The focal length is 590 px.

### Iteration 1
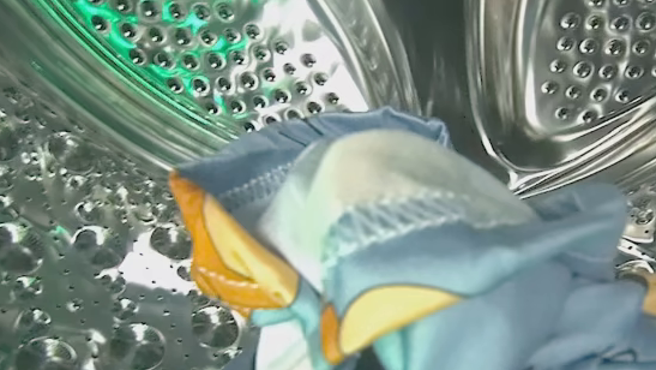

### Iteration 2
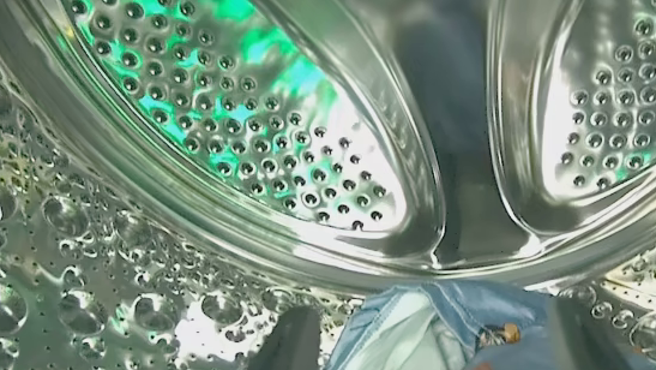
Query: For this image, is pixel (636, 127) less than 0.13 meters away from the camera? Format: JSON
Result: {"answer": false}
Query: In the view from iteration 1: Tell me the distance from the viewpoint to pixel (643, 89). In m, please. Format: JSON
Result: {"answer_m": 0.292}
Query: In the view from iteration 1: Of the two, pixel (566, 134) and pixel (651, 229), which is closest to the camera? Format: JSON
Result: {"answer": "pixel (651, 229)"}
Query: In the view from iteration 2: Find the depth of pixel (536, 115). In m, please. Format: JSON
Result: {"answer_m": 0.316}
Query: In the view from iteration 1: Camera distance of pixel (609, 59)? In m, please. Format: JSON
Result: {"answer_m": 0.290}
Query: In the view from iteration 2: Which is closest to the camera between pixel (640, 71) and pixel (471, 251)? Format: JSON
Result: {"answer": "pixel (640, 71)"}
